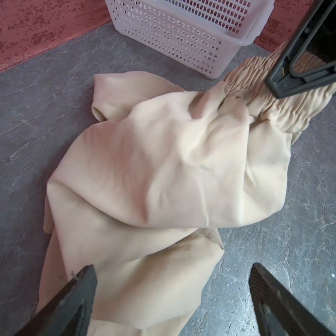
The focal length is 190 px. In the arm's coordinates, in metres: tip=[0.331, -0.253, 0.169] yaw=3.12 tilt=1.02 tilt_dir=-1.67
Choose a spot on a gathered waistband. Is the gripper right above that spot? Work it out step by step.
Gathered waistband: at (283, 110)
Spot straight below the gripper: (153, 285)
Offset right in the image ≈ 0.096 m
Offset up in the image ≈ 0.114 m
Image right, in the arm's axes = (cos(yaw), sin(yaw)) = (cos(3.12), sin(3.12)) = (-1.000, 0.022)
Image up, in the arm's axes = (-sin(yaw), cos(yaw)) = (-0.022, -1.000)
Move = offset right × image right + offset up × image up = 0.096 × (-1.000, 0.022) + 0.114 × (-0.022, -1.000) = (-0.099, -0.112) m
Target = tip + move = (0.331, -0.253) + (-0.099, -0.112) = (0.232, -0.365) m
Distance to move = √((-0.099)² + (-0.112)²) = 0.149 m
Lined up (within 0.02 m)? 0.149 ≥ 0.02, so no
